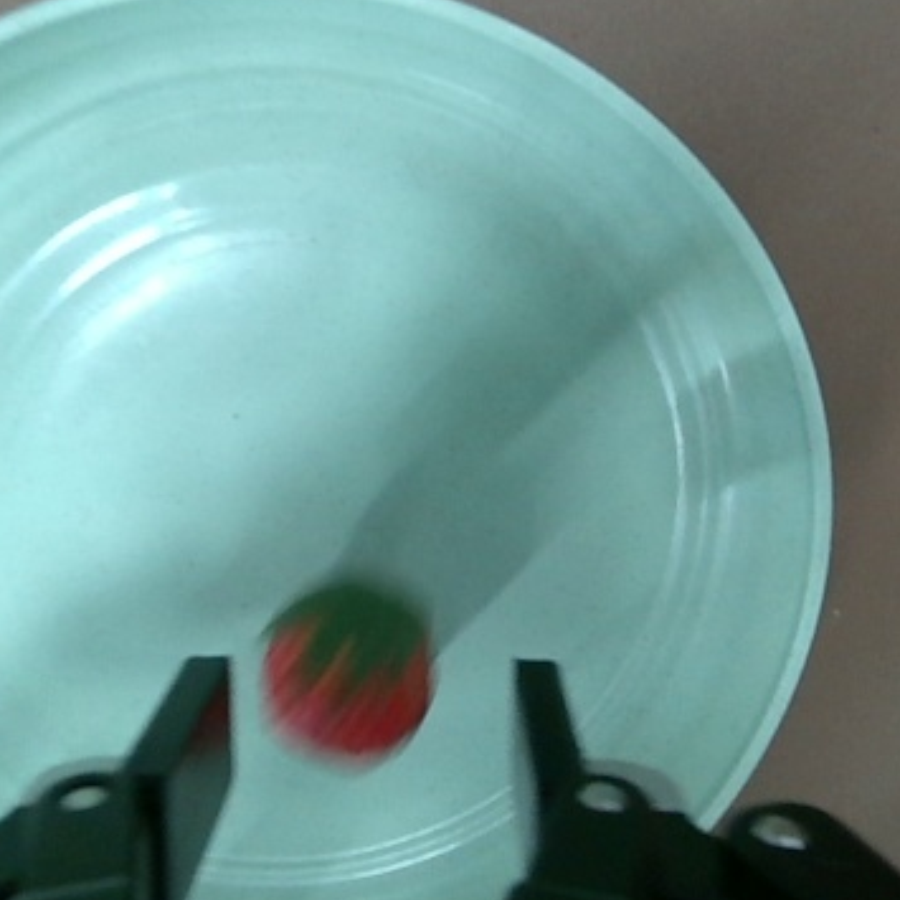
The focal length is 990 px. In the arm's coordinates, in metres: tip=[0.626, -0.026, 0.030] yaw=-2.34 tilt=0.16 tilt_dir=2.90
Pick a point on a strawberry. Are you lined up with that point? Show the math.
Strawberry: pixel (348, 678)
Going straight down, the gripper lands at: (368, 691)
Error right in the image ≈ -0.004 m
Error up in the image ≈ 0.002 m
Image right, in the arm's axes = (cos(yaw), sin(yaw)) = (cos(-2.34), sin(-2.34)) = (-0.696, -0.718)
Image up, in the arm's axes = (-sin(yaw), cos(yaw)) = (0.718, -0.696)
Move = error right × image right + error up × image up = -0.004 × (-0.696, -0.718) + 0.002 × (0.718, -0.696) = (0.004, 0.001) m
Goal = tip + move = (0.626, -0.026) + (0.004, 0.001) = (0.630, -0.025) m
Length of the move = √(0.004² + 0.001²) = 0.004 m
Lined up (within 0.02 m)? 0.004 < 0.02, so yes
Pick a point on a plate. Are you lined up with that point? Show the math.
Plate: pixel (211, 285)
Going straight down, the gripper lands at: (368, 691)
Error right in the image ≈ -0.026 m
Error up in the image ≈ 0.068 m
Image right, in the arm's axes = (cos(yaw), sin(yaw)) = (cos(-2.34), sin(-2.34)) = (-0.696, -0.718)
Image up, in the arm's axes = (-sin(yaw), cos(yaw)) = (0.718, -0.696)
Move = error right × image right + error up × image up = -0.026 × (-0.696, -0.718) + 0.068 × (0.718, -0.696) = (0.067, -0.029) m
Goal = tip + move = (0.626, -0.026) + (0.067, -0.029) = (0.693, -0.055) m
Length of the move = √(0.067² + (-0.029)²) = 0.073 m
Lined up (within 0.02 m)? 0.073 ≥ 0.02, so no
